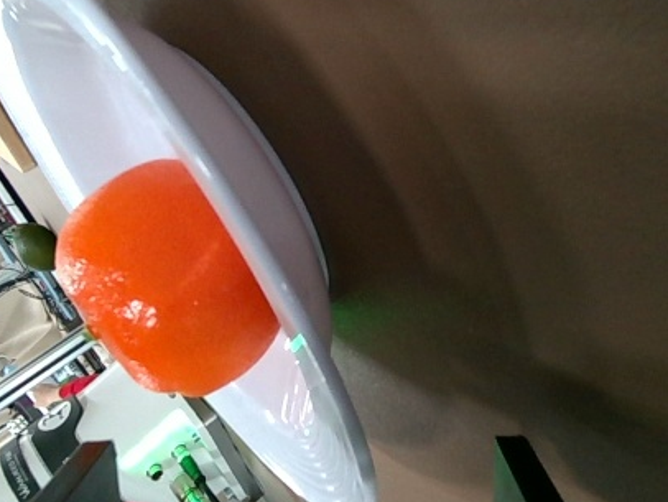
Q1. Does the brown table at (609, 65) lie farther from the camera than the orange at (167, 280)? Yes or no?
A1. No

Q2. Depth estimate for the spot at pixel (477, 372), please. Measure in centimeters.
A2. Approx. 16 cm

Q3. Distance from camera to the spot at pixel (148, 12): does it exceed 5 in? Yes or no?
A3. Yes

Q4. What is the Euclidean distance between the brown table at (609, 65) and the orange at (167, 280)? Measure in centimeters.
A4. Approx. 13 cm

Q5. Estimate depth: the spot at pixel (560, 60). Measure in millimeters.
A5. Approx. 85 mm

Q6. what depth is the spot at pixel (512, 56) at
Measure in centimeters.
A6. Approx. 9 cm

